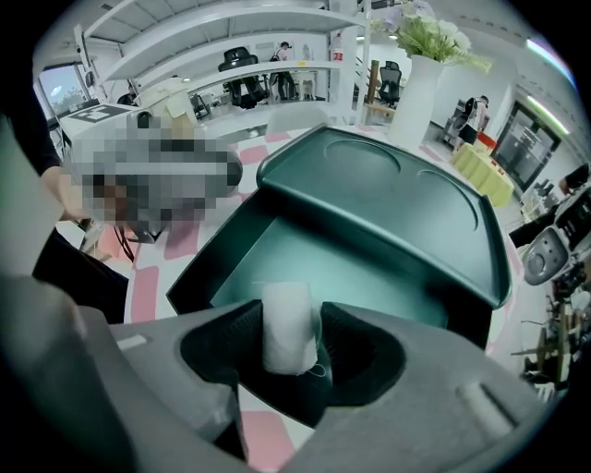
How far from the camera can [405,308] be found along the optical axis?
4.22 inches

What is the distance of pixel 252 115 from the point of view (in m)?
1.05

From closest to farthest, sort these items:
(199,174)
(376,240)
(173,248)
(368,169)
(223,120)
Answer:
(199,174) → (376,240) → (368,169) → (173,248) → (223,120)

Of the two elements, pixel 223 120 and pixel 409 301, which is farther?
pixel 223 120

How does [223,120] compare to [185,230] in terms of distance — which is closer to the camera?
[185,230]

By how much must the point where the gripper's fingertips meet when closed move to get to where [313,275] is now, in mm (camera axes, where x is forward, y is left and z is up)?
(28, -27, 11)

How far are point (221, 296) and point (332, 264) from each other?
4.75 inches

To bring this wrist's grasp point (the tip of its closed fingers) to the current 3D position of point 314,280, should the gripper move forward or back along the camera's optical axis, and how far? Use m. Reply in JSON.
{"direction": "forward", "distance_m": 0.026}

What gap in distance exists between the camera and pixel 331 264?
0.14 meters

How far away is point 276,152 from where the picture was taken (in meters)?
0.12

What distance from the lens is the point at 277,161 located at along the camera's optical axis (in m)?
0.12

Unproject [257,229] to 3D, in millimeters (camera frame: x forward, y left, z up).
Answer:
(150, 39, 4)

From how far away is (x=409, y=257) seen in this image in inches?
3.15

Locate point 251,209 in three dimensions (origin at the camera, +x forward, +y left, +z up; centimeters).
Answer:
(12.8, 3.9, 2.3)

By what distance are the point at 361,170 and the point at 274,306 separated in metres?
0.14

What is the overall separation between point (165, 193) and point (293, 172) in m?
0.10

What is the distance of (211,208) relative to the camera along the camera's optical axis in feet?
0.67

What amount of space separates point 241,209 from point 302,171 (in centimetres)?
6.3

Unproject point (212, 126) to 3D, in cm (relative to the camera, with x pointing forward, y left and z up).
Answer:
(106.1, 78.8, 105.9)

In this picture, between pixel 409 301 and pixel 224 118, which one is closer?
pixel 409 301

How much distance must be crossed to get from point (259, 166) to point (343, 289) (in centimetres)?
13.8

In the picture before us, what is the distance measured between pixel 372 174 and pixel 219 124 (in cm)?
158.8

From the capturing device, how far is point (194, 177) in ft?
0.23

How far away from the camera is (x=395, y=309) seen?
0.358ft

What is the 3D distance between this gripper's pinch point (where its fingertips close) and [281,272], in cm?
3.6

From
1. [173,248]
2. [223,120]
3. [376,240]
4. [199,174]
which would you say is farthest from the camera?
[223,120]

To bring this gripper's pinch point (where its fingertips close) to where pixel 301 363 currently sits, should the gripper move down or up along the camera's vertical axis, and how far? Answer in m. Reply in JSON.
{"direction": "down", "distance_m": 0.033}
